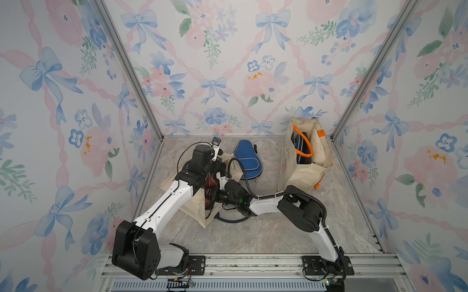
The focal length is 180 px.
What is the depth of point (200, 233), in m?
0.843
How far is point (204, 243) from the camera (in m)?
0.818
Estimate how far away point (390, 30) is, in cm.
78.0
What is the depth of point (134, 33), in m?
0.792
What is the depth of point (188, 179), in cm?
58.5
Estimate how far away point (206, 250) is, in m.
0.798
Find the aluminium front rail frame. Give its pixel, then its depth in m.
(215, 267), 0.765 m
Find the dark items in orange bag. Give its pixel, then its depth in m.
(300, 144), 0.932 m
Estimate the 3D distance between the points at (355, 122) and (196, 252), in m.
1.103
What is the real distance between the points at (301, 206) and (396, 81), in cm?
72.7
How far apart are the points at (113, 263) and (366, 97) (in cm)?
126.0
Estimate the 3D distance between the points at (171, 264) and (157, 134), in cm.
84.2
